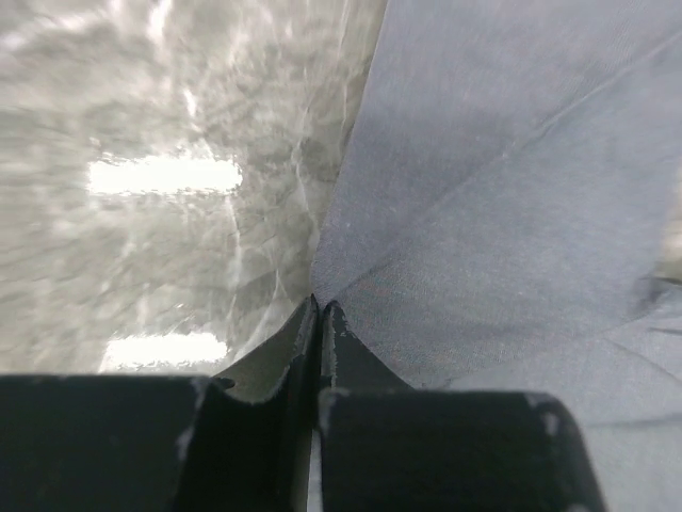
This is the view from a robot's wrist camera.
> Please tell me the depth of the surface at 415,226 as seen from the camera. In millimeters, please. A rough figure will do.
192 mm
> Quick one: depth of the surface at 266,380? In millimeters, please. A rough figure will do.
78 mm
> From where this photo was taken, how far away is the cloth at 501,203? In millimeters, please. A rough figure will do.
194 mm
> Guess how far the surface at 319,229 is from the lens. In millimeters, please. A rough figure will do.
187 mm
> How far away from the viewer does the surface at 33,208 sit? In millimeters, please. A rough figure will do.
167 mm
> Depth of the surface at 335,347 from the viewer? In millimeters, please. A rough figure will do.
98 mm
